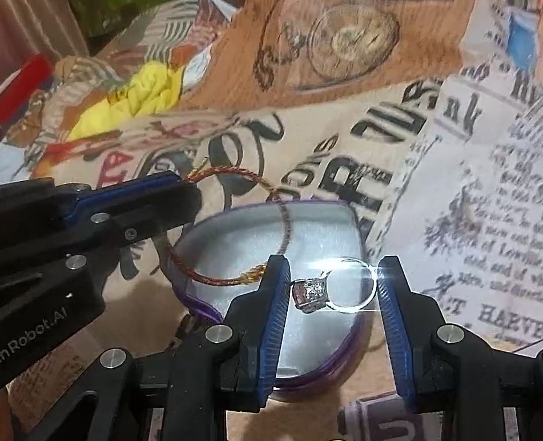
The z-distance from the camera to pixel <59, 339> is 7.5 centimeters.
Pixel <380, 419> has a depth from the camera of 13.8 centimeters.
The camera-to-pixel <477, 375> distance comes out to 6.1 centimeters.
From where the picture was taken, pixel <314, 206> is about 18.6 centimeters away.
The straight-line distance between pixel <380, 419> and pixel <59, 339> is 13.3 centimeters.
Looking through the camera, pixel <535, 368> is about 6.0 centimeters away.
